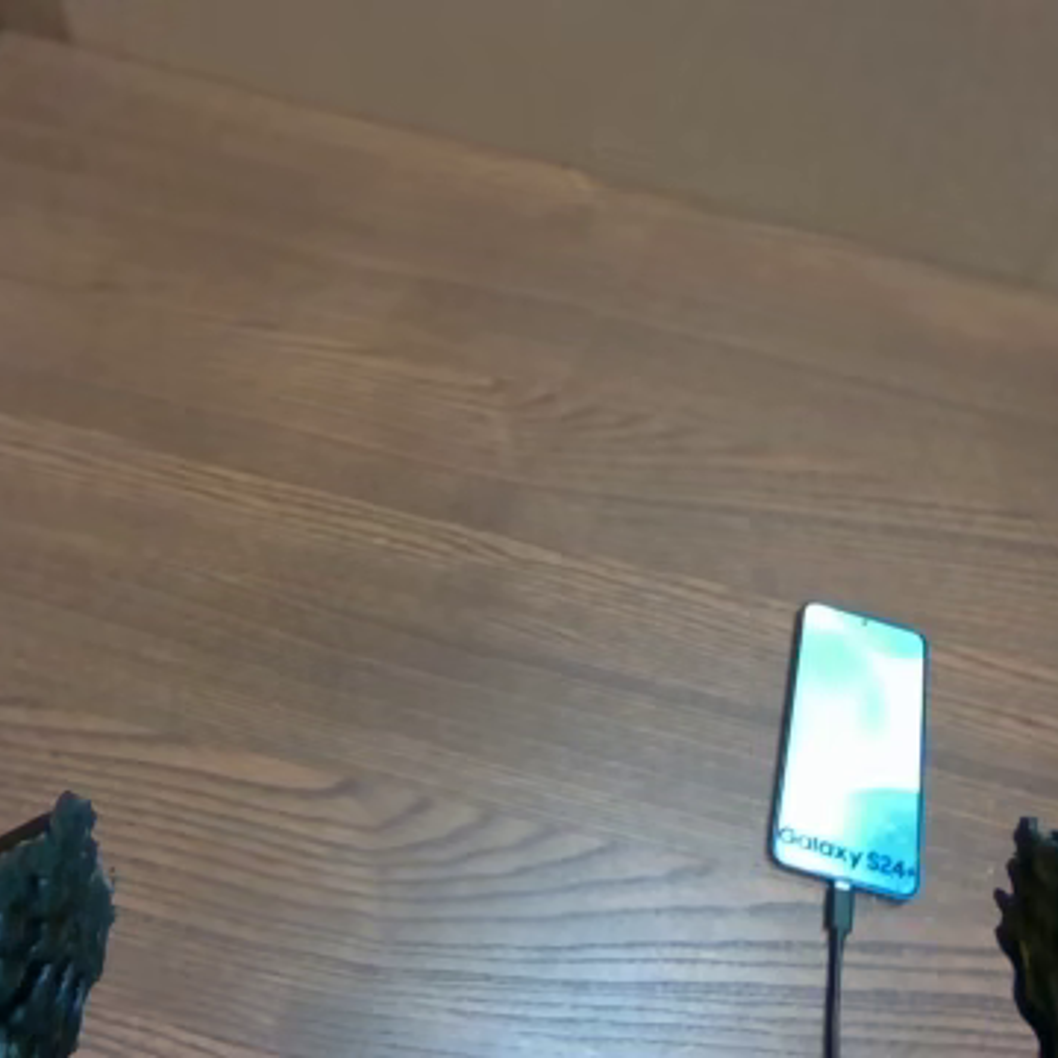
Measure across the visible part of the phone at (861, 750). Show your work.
Real size ≈ 7.9 cm
Edges: (781, 740), (924, 759)
Size in pixels = √((924 - 781)² + (759 - 740)²) = 144 px
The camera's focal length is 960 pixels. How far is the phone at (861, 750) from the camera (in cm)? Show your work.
Distance = focal length × real size / size in pixels = 960 × 7.9 / 144 = 52.7 cm
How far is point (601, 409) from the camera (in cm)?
63.2
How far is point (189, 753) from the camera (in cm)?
46.0
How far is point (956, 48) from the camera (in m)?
0.666
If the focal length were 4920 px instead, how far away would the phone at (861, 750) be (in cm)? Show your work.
Distance = focal length × real size / size in pixels = 4920 × 7.9 / 144 = 269.9 cm
